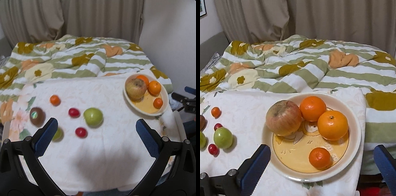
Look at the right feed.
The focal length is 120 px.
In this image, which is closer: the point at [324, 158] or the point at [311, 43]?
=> the point at [324, 158]
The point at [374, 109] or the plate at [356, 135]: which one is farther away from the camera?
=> the point at [374, 109]
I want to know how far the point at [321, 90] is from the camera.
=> around 60.6 cm
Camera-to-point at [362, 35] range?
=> around 106.4 cm
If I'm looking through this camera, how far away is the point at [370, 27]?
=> around 97.0 cm
